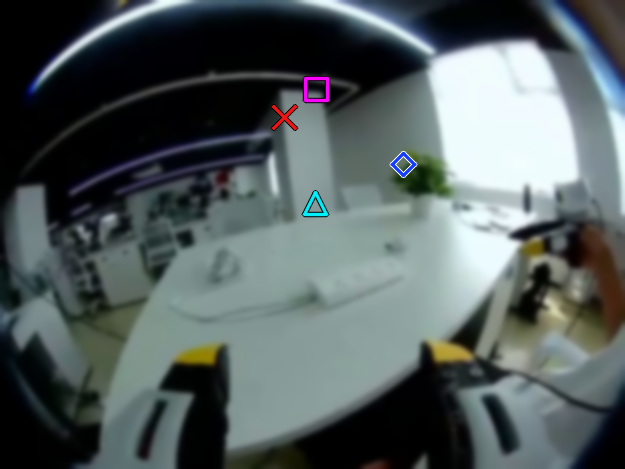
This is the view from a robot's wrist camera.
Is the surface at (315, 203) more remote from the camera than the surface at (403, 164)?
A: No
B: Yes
B
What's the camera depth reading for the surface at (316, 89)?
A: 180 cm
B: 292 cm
B
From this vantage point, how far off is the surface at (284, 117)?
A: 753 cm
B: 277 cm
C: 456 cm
B
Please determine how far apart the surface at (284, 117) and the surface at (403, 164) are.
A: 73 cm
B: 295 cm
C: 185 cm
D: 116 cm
C
